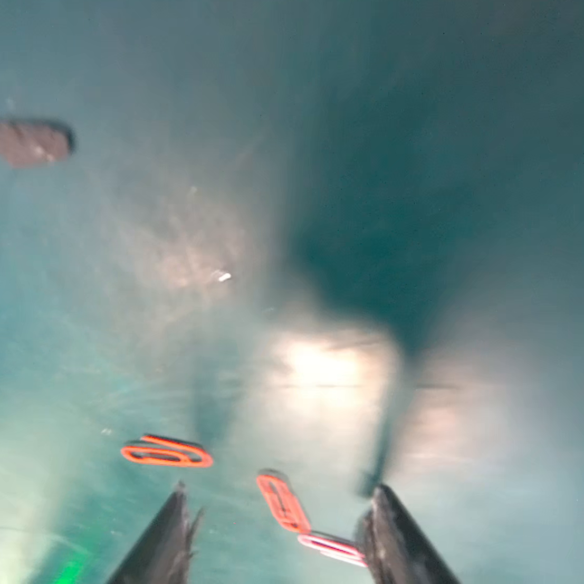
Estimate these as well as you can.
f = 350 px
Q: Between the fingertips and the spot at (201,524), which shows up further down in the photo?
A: The spot at (201,524)
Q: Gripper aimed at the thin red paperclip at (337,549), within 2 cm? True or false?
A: False
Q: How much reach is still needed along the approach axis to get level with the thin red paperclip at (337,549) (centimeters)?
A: 1.1
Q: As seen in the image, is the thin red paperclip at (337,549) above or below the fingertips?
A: Below
